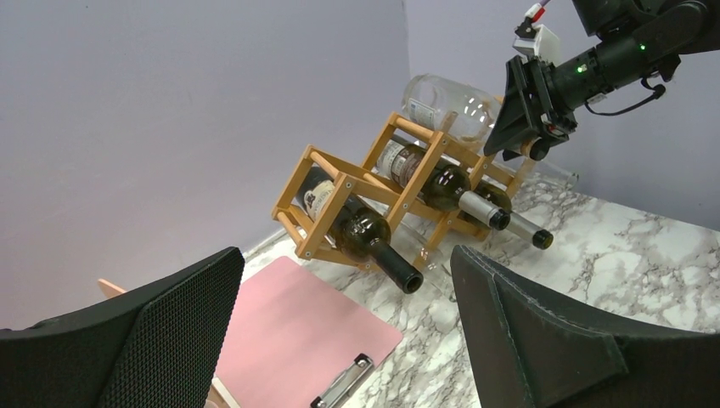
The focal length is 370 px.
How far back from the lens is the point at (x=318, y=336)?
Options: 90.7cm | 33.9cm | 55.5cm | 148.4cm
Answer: 55.5cm
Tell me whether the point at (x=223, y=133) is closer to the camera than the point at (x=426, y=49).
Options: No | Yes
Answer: Yes
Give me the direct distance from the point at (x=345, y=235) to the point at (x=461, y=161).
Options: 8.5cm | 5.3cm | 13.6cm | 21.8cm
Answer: 21.8cm
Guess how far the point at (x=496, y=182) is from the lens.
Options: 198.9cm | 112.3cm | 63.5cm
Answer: 63.5cm
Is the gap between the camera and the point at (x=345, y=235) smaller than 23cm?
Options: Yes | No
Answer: No
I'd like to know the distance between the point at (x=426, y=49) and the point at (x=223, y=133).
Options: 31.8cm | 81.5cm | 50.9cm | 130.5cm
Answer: 50.9cm
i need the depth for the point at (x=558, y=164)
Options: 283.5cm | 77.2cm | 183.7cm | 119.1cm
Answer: 77.2cm
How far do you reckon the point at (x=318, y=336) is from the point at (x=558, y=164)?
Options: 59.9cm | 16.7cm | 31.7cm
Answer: 59.9cm
